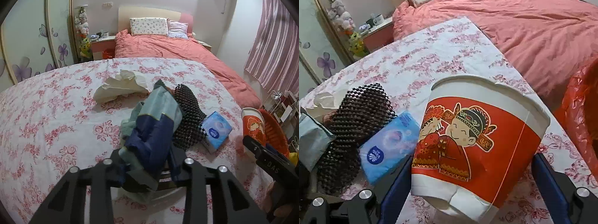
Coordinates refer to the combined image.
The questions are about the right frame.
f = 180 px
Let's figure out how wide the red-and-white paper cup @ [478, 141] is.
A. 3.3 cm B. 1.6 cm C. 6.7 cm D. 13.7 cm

C

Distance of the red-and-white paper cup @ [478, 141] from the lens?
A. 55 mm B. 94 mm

B

